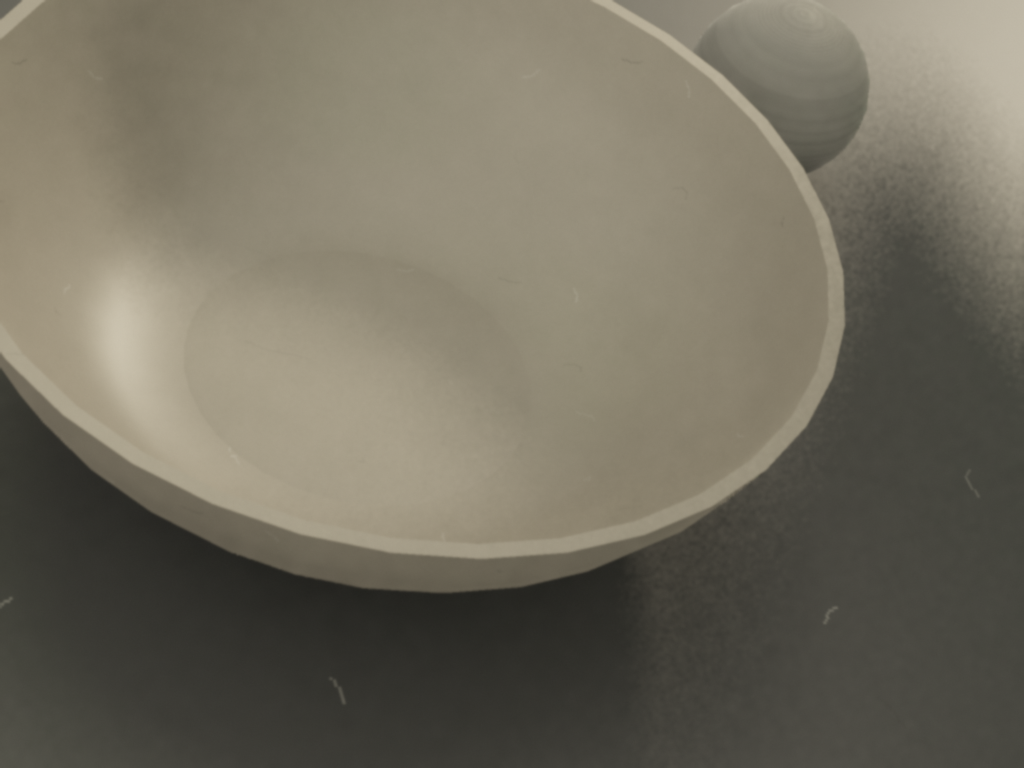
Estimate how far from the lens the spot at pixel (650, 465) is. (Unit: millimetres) 457 millimeters
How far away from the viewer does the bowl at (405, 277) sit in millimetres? 495 millimeters
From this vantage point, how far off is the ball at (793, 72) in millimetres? 520 millimeters
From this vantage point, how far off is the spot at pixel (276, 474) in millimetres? 451 millimeters
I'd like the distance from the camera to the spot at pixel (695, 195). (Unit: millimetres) 491 millimeters
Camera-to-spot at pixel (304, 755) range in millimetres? 414 millimeters
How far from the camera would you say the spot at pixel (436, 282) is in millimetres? 496 millimeters
